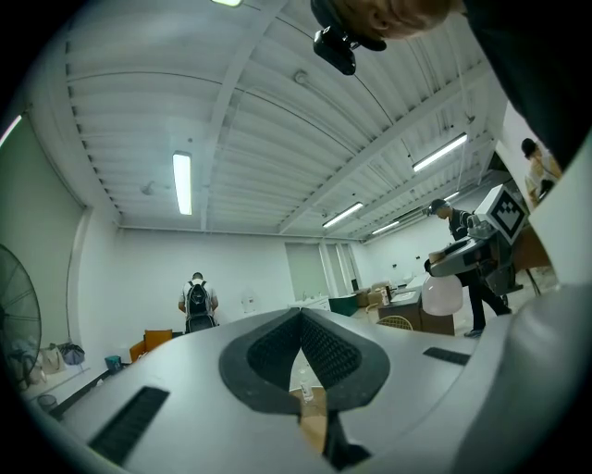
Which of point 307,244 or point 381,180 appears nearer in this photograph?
point 381,180

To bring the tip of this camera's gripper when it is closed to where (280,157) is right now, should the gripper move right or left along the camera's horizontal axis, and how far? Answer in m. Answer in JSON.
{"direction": "left", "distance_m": 0.271}

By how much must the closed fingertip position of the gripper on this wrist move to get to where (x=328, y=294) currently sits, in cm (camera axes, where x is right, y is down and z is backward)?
(98.4, 185.6, -433.5)

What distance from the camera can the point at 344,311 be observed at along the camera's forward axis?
3.679 metres

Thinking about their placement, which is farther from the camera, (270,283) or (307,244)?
(307,244)

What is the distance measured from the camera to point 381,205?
353.1 cm

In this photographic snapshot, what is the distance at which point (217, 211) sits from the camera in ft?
8.802

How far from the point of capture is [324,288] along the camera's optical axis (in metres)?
4.426

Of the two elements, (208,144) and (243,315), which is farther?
(243,315)

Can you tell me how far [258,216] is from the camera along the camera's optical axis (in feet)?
10.617

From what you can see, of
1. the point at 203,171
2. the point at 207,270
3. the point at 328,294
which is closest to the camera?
the point at 203,171

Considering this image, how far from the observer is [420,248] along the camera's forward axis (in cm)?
462.9

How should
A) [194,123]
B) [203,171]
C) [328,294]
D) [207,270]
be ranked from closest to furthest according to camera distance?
[194,123]
[203,171]
[207,270]
[328,294]

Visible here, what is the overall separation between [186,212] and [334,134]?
2.445 metres

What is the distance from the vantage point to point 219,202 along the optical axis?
2.446 meters

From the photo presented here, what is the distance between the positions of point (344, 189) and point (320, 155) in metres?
1.184

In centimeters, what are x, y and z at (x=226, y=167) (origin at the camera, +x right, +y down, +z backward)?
(-104.0, -101.0, -174.4)

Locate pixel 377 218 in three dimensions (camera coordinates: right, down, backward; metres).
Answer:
(3.003, -0.759, -4.922)

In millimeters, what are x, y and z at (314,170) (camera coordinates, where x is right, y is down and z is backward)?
(250, -1130, -2220)

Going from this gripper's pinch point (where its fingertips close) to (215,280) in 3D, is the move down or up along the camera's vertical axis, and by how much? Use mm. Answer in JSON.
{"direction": "down", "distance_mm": 892}

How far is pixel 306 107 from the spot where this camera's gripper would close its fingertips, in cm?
184.2

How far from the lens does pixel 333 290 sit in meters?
4.507

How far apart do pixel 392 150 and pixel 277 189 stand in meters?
2.179

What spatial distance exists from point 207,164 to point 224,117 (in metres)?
0.657

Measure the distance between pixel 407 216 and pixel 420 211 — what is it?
0.573 metres

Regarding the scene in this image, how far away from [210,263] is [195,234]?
0.770 metres

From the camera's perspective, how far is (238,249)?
330.0cm
